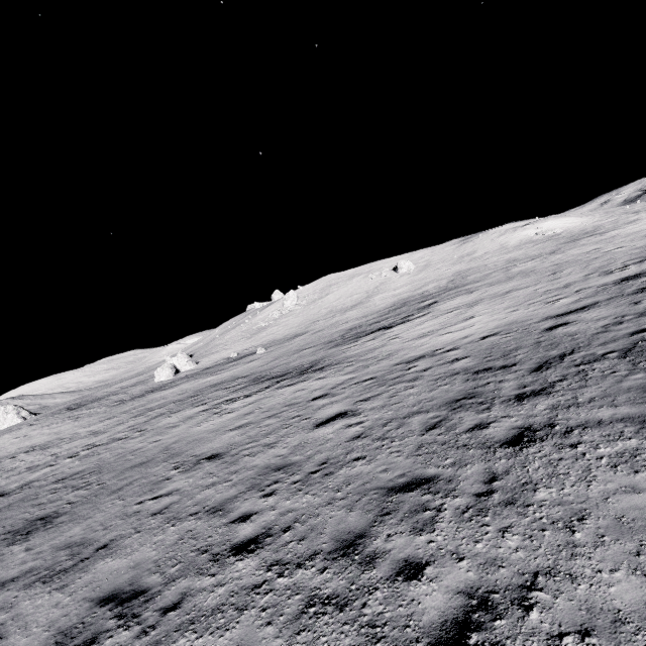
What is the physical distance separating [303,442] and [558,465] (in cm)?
676

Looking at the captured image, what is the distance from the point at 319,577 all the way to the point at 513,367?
8673 mm

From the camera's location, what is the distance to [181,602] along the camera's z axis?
5.41m

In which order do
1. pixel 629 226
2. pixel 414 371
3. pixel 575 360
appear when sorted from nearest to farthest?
pixel 575 360, pixel 414 371, pixel 629 226

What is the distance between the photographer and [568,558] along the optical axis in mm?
3971

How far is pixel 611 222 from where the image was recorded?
152ft

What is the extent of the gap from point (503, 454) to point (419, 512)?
2.13 meters

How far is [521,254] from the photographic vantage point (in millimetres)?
42594

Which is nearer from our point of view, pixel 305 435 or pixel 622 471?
pixel 622 471

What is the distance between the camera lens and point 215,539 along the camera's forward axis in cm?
680

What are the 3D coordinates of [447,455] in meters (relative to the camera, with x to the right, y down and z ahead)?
(2.68, 2.85, 6.94)

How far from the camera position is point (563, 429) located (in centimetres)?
648

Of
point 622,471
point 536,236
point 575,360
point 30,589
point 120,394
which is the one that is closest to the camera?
point 622,471

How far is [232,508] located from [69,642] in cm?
328

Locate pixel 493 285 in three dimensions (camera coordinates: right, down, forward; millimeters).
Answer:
(15558, -3463, 29547)

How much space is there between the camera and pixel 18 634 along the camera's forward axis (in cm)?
596

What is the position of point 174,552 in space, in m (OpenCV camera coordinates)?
(-3.15, 4.86, 6.83)

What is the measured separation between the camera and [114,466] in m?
14.6

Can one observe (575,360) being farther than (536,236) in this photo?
No

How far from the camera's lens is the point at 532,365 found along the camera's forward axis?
33.2 feet

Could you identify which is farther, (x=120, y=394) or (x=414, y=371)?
(x=120, y=394)

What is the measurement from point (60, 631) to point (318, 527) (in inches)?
190

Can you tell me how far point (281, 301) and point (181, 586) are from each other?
231ft
